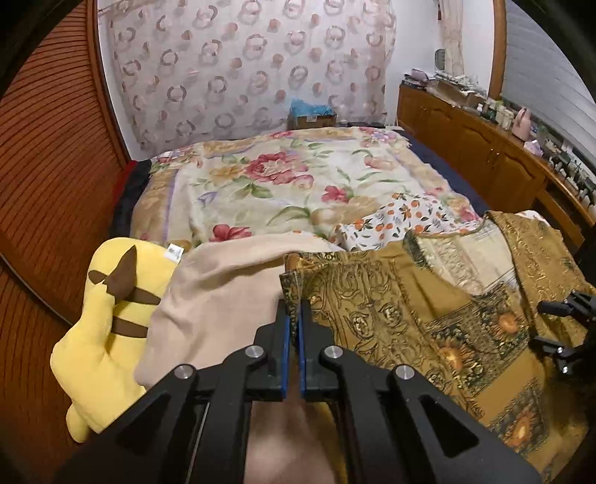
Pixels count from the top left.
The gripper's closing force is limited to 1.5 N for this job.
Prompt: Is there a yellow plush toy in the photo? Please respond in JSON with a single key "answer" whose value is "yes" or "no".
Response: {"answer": "yes"}

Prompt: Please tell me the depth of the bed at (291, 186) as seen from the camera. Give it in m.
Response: 0.793 m

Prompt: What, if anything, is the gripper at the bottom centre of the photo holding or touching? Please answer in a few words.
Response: A brown patterned cloth

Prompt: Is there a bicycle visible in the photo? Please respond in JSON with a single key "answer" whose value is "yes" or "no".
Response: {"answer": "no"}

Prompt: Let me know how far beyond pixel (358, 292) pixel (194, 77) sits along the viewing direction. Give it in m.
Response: 1.043 m

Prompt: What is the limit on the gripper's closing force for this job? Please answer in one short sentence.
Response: The gripper's closing force is limited to 1.5 N.

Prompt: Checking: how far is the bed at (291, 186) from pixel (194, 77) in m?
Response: 1.340 m

